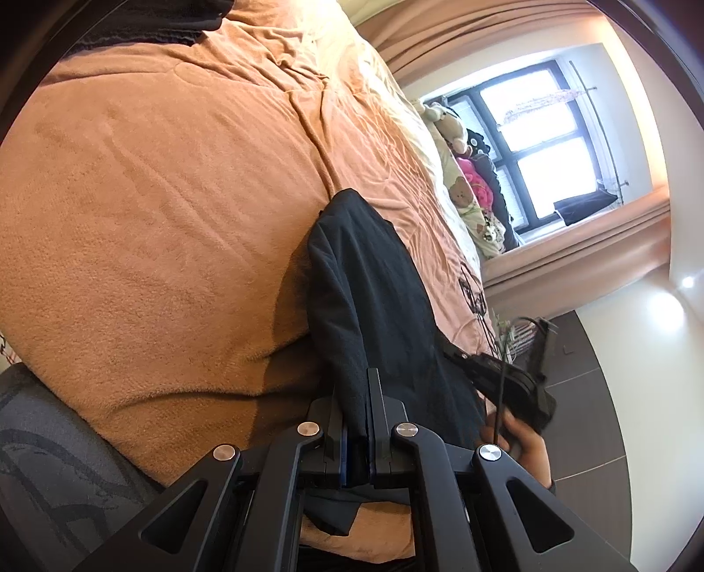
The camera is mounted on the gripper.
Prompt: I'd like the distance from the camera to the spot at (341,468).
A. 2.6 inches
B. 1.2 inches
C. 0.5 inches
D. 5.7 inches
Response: A. 2.6 inches

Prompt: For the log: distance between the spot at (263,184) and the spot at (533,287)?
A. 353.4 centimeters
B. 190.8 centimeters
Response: B. 190.8 centimeters

